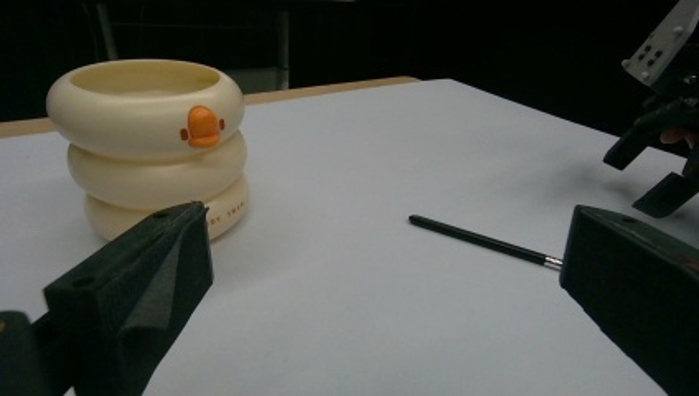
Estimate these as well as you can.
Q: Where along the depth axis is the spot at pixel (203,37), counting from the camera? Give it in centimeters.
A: 160.3 cm
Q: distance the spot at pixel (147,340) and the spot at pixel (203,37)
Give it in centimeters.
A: 182.4 cm
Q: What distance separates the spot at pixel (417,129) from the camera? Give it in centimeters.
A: 46.7 cm
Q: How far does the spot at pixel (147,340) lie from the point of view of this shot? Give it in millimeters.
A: 64 mm
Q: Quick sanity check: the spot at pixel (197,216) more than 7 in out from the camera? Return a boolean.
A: false
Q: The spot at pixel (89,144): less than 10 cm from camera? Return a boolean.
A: false
